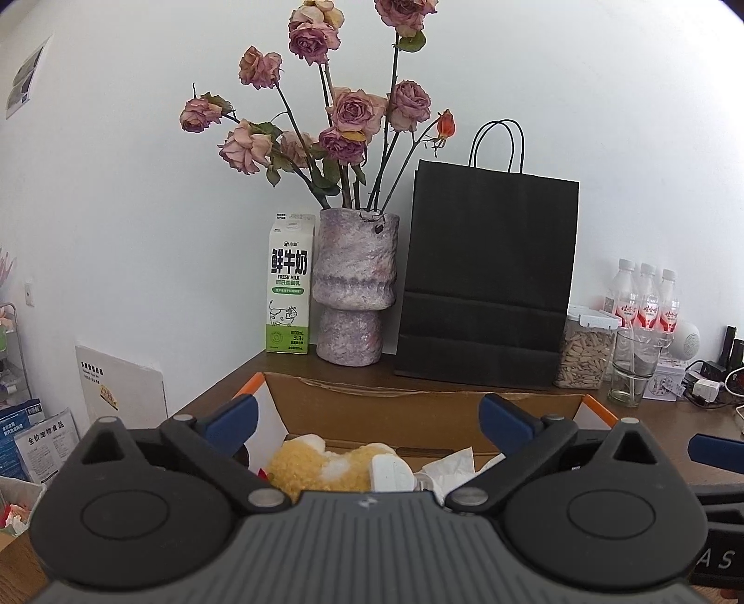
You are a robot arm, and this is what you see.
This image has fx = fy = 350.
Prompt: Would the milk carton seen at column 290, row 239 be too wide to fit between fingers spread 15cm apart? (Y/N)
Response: N.

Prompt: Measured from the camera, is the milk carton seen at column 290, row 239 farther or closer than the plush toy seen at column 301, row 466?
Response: Farther.

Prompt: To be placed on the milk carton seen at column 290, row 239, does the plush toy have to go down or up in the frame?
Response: Up.

